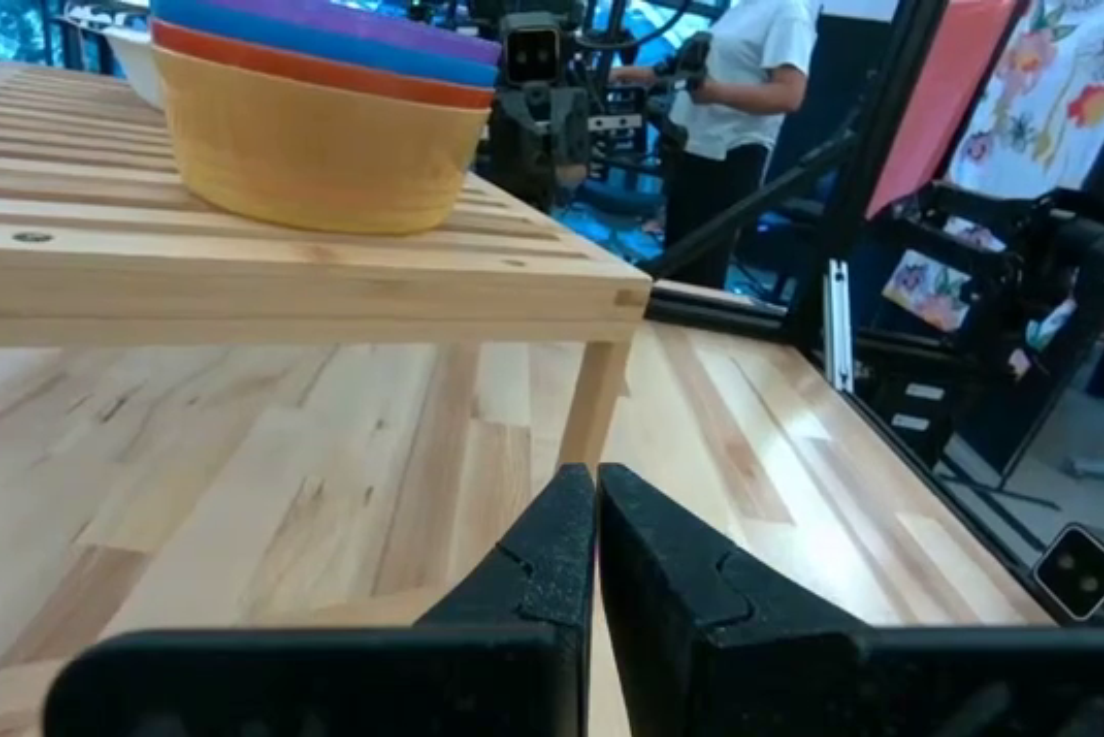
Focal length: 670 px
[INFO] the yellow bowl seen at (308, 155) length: 0.096 metres
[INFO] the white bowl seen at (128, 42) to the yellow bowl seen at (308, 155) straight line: 0.204 metres
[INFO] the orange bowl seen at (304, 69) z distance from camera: 0.191 metres
